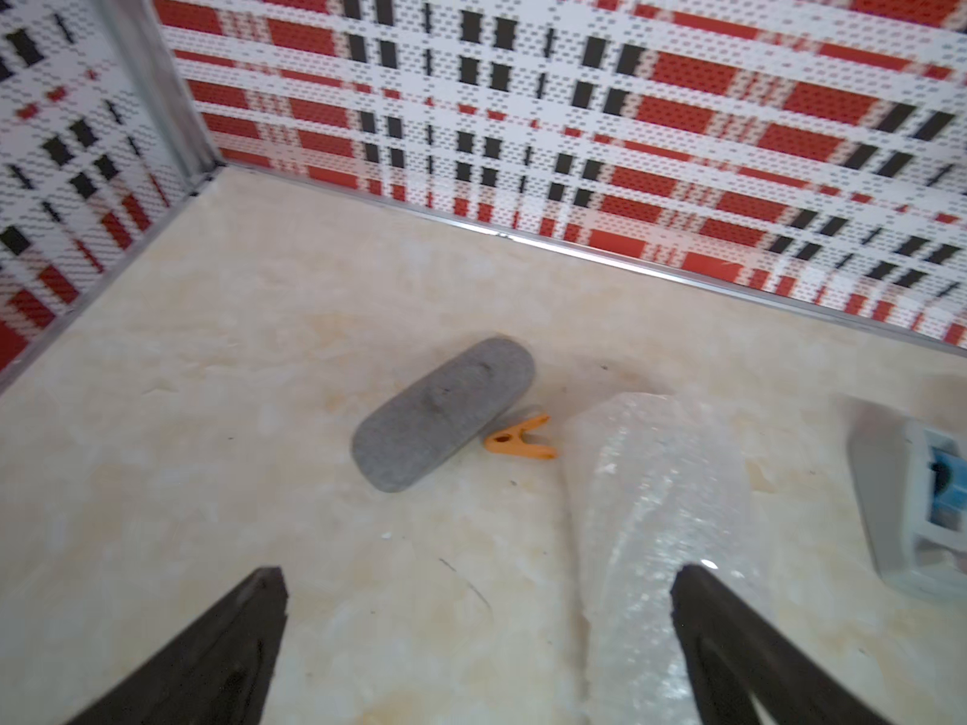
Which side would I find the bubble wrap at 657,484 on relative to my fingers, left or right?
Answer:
Right.
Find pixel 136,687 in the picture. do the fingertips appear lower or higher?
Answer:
Higher.
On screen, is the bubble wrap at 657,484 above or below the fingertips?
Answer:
Above.
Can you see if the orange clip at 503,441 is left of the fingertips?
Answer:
No.
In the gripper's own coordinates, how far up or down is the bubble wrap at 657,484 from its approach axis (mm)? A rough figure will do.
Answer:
Down by 83 mm.
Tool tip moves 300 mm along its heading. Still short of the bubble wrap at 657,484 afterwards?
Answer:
No.
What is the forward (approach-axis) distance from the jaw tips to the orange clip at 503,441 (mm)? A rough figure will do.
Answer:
201 mm.
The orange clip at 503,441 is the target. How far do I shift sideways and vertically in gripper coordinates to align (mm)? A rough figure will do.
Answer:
Right by 23 mm, down by 115 mm.
